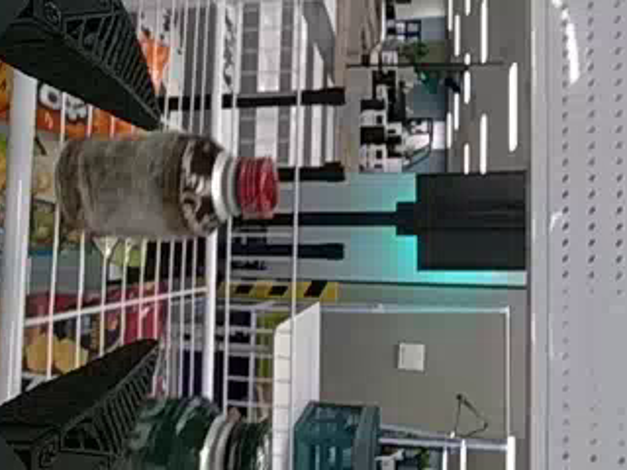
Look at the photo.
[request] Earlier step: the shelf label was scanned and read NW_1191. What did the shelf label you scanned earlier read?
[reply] NW_1191
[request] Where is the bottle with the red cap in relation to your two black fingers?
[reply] Between the two fingers
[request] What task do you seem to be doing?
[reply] I seem to be handling a bottle at a wire rack of packaged goods.
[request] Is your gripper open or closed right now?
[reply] Open
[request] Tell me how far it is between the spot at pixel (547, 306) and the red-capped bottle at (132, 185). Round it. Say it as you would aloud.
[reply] thirty-nine centimetres
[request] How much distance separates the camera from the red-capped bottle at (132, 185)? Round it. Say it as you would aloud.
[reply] twenty-six centimetres
